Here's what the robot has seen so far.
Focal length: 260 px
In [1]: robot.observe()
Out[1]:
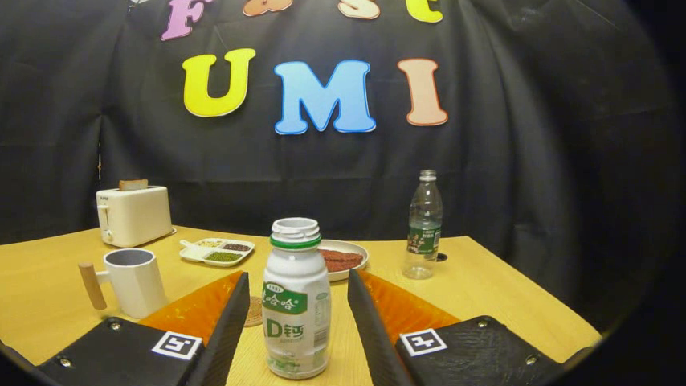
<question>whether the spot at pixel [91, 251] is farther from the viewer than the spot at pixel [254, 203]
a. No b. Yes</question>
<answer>a. No</answer>
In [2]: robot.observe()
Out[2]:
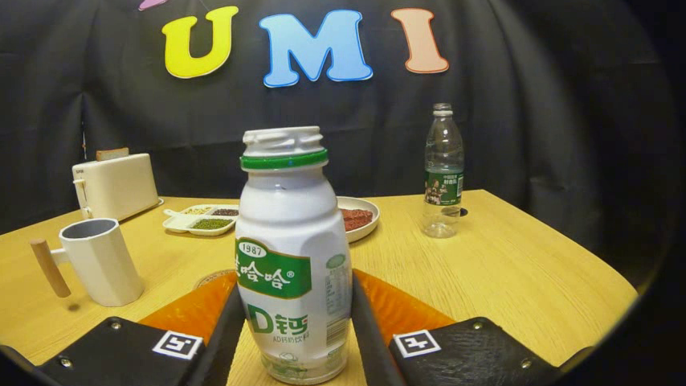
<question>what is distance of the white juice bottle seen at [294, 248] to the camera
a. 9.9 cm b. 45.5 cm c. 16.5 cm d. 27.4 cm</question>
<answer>a. 9.9 cm</answer>
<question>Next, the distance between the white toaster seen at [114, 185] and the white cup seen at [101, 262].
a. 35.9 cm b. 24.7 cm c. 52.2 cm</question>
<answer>c. 52.2 cm</answer>
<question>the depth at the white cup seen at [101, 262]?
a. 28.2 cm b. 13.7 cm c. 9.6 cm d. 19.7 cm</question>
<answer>d. 19.7 cm</answer>
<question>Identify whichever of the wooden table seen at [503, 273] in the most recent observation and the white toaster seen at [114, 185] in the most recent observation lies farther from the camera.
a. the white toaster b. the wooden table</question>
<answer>a. the white toaster</answer>
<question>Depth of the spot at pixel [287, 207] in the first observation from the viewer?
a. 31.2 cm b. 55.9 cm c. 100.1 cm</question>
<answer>c. 100.1 cm</answer>
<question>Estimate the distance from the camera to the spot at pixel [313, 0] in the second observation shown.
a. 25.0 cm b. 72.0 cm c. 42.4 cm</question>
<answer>b. 72.0 cm</answer>
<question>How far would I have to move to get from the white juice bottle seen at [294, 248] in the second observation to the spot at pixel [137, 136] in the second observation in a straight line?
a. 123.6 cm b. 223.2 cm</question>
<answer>a. 123.6 cm</answer>
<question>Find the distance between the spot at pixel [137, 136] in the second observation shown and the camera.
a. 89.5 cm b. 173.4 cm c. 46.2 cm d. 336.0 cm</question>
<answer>a. 89.5 cm</answer>
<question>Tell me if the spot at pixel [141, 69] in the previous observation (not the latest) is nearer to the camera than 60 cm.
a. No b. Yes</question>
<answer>a. No</answer>
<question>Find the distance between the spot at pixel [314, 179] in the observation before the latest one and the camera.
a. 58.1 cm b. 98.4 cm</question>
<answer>b. 98.4 cm</answer>
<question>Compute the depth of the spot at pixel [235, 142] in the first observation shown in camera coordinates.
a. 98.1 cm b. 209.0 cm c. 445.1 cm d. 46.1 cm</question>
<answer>a. 98.1 cm</answer>
